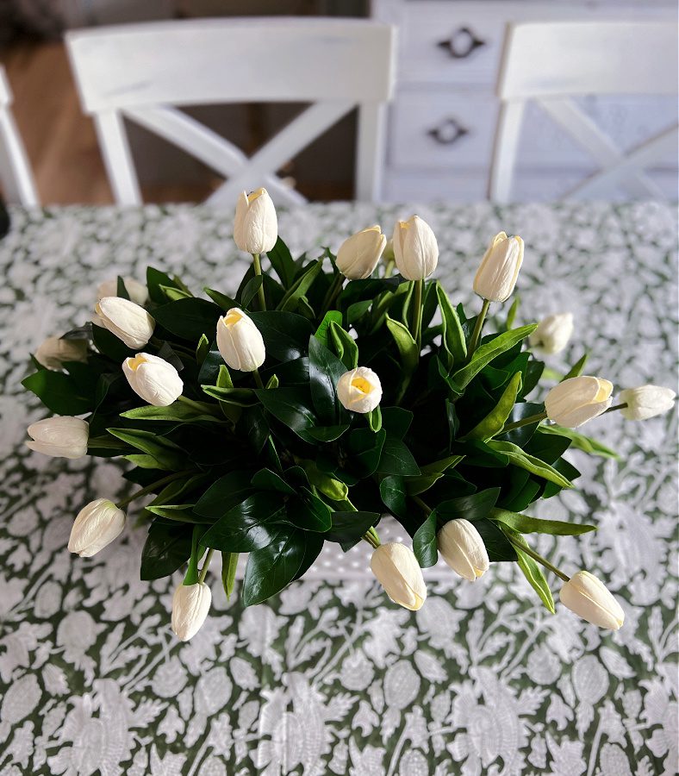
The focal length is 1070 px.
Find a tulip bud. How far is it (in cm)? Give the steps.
Location: (399, 574)
Edges: (381, 544), (419, 608)
Span in the image = sqrt((419 - 381)^2 + (608 - 544)^2) = 74 px
True span: about 6.0 cm
Distance = focal length * true span / span in the image = 1070 * 6.0 / 74 = 86.8 cm
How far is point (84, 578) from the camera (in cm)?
109.9
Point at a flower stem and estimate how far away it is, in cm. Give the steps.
Location: (151, 488)
Edges: (115, 505), (189, 472)
Span in the image = sqrt((189 - 115)^2 + (505 - 472)^2) = 81 px
True span: about 7.3 cm
Distance = focal length * true span / span in the image = 1070 * 7.3 / 81 = 96.4 cm
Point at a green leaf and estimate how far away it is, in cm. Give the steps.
Location: (539, 524)
Edges: (490, 516), (594, 530)
Span in the image = sqrt((594 - 490)^2 + (530 - 516)^2) = 105 px
True span: about 9.2 cm
Distance = focal length * true span / span in the image = 1070 * 9.2 / 105 = 93.8 cm
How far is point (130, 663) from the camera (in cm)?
104.1
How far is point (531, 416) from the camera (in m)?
0.95
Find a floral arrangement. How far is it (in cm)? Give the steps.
Location: (328, 416)
Edges: (28, 385), (669, 406)
Span in the image = sqrt((669 - 28)^2 + (406 - 385)^2) = 641 px
True span: about 56.0 cm
Distance = focal length * true span / span in the image = 1070 * 56.0 / 641 = 93.5 cm
